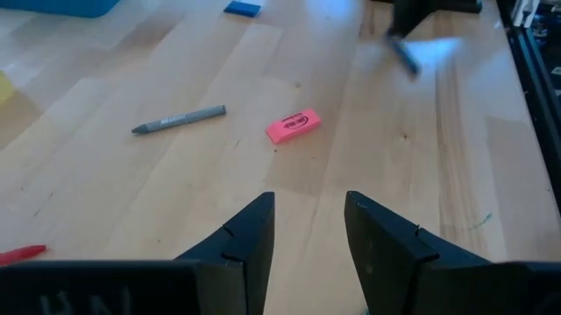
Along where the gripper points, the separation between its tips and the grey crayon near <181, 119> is 0.174 m.
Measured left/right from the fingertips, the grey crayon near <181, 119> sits 0.109 m to the left.
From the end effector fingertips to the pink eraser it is 0.167 m.
